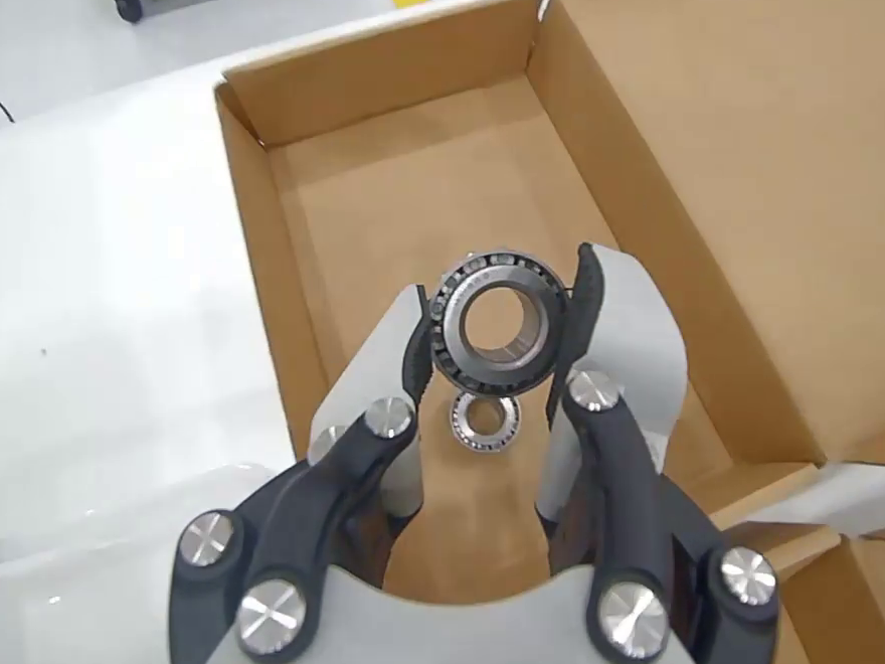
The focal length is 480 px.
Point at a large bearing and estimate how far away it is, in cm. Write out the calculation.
Location: (523, 363)
Edges: (482, 395), (508, 250)
Span in pixels = √((508 − 482)² + (395 − 250)²) = 147 px
Real span ≈ 3.7 cm
Depth = focal length × real span / span in pixels = 480 × 3.7 / 147 = 12.1 cm
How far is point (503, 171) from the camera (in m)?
0.328
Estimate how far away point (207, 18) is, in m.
1.215
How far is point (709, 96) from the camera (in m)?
0.262
